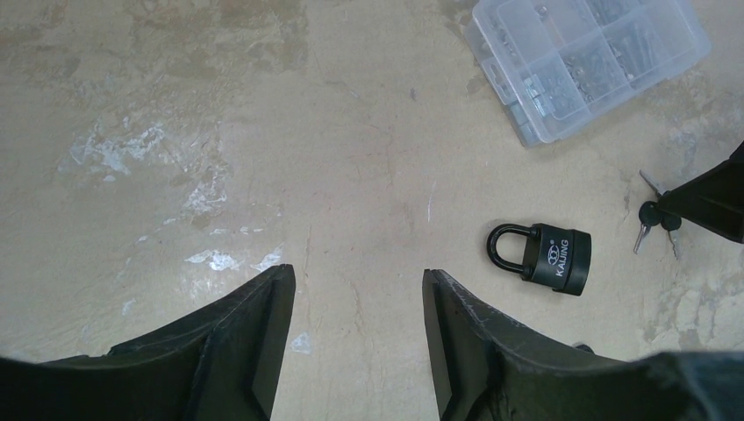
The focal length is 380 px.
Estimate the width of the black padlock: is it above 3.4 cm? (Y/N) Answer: Y
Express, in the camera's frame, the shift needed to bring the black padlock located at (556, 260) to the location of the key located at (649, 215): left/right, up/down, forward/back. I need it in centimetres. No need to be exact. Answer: 12 right, 4 up, 5 forward
